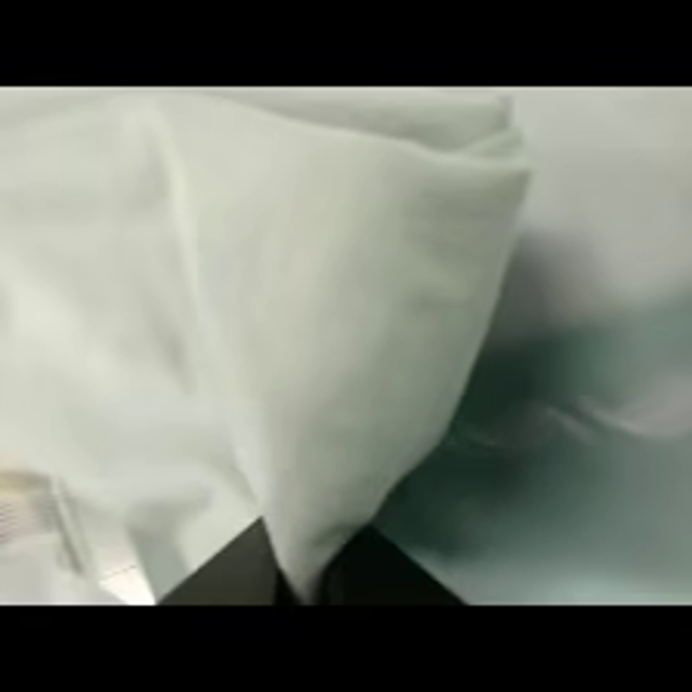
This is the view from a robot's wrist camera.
(1) From the surface at (566, 106), how far is the surface at (619, 140)?
Solution: Between the surface at (566, 106) and the surface at (619, 140), the distance is 0.5 inches.
(2) Judge whether the surface at (684, 279) lies more than 3 inches away from the camera. Reply YES or NO.
Solution: YES
(3) Camera distance of the surface at (653, 208)?
Solution: Along the camera's viewing axis, the surface at (653, 208) is 4.8 inches out.
(4) What distance separates the surface at (647, 261) from the surface at (653, 208)?
Solution: Measured in 3D, the distance from the surface at (647, 261) to the surface at (653, 208) is 0.4 inches.
(5) Report the point-to-point distance between the surface at (569, 112) and the surface at (641, 239).
Solution: The distance of the surface at (569, 112) from the surface at (641, 239) is about 1.0 inches.
